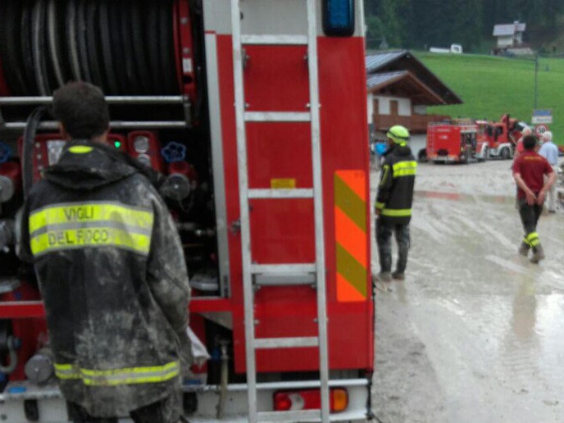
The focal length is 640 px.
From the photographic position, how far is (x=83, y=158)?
2186 mm

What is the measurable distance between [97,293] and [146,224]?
0.29 meters

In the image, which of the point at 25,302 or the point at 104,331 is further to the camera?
the point at 25,302

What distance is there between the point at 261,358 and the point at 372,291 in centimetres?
66

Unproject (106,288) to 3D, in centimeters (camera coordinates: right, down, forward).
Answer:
(-61, 26, 220)

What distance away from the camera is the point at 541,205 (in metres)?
8.57

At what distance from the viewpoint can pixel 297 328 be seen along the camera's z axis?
284 cm

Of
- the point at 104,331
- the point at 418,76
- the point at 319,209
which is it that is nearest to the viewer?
the point at 104,331

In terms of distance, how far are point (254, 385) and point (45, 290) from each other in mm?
942

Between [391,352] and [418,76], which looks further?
[418,76]

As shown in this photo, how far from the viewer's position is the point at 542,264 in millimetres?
8653

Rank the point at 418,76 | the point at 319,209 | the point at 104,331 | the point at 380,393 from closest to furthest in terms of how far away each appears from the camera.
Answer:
the point at 104,331 < the point at 319,209 < the point at 380,393 < the point at 418,76

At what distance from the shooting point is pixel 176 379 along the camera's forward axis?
2371 millimetres

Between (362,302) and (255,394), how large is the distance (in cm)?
63

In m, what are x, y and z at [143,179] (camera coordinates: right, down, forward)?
(-0.49, -0.12, 2.28)

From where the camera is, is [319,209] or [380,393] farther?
[380,393]

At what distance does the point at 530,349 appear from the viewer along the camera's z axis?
5.45m

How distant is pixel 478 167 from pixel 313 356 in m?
25.9

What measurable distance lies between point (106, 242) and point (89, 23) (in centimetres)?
134

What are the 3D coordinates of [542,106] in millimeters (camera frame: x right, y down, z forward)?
(24638, -9974, 61107)

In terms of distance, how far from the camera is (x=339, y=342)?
114 inches

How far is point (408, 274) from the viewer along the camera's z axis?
8106 mm

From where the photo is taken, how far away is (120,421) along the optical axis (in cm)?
287
